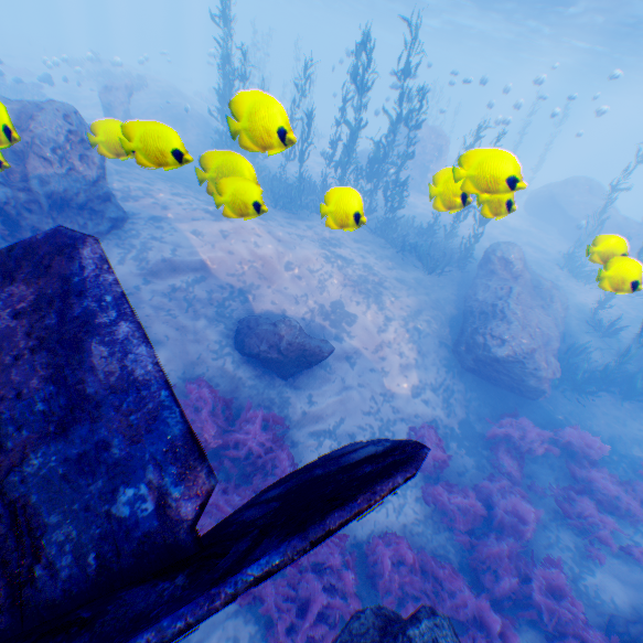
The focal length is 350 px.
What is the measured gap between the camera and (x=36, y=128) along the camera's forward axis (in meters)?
8.48

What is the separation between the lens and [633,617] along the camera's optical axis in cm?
729

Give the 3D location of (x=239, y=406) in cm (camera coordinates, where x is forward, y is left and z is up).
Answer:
(902, 207, -214)

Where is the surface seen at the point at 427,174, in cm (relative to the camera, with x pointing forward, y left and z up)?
(2508, -762, 1058)

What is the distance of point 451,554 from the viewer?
8.22 metres

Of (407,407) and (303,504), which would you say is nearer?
(303,504)

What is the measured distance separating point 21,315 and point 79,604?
1848 mm

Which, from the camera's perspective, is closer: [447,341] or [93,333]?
[93,333]

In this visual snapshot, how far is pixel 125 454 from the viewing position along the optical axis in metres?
2.23

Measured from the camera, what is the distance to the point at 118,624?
1.71m

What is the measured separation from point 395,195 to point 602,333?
10519 millimetres

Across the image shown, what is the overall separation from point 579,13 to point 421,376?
28757 millimetres

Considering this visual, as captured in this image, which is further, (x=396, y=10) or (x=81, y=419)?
(x=396, y=10)

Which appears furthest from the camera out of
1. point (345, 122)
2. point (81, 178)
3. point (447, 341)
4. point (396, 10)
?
point (396, 10)

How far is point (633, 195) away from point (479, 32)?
50.6 metres

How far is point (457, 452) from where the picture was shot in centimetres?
1057

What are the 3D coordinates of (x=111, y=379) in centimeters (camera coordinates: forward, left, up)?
(235, 139, -38)

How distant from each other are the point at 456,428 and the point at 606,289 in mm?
7642

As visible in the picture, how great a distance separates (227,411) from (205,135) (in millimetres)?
18168

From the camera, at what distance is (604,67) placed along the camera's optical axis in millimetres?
36558

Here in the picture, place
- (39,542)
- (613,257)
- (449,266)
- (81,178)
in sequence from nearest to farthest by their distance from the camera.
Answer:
(39,542) < (613,257) < (81,178) < (449,266)

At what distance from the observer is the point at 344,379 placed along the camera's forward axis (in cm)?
1039

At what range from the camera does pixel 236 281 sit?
34.8 ft
